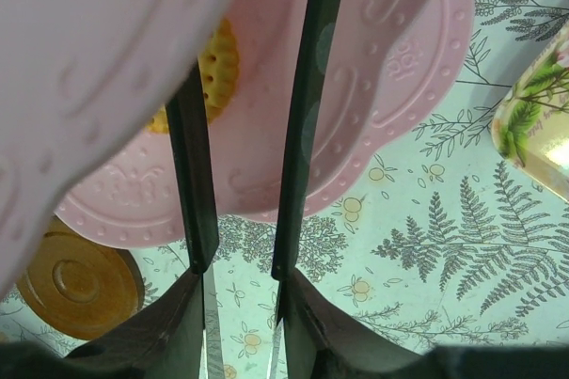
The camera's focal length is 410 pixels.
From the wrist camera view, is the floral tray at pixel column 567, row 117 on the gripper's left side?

No.

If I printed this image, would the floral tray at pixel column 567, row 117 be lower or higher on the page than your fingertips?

Higher.

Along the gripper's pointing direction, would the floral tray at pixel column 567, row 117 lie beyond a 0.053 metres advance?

Yes.

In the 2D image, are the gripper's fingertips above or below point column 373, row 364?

Above.

